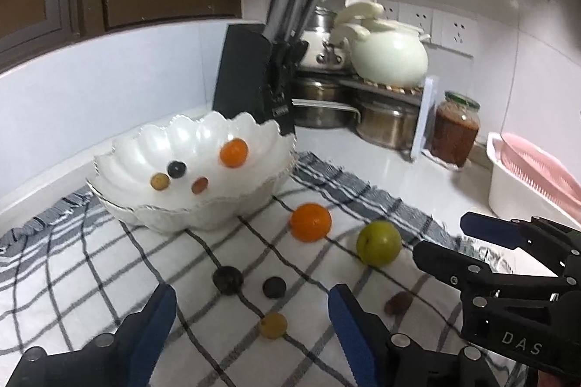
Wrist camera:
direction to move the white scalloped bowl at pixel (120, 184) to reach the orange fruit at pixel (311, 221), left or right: right
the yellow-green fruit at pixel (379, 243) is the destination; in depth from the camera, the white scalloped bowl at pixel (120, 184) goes closer
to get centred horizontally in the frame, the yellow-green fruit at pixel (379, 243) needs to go left.
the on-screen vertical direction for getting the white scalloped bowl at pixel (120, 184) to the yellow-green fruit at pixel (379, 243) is down
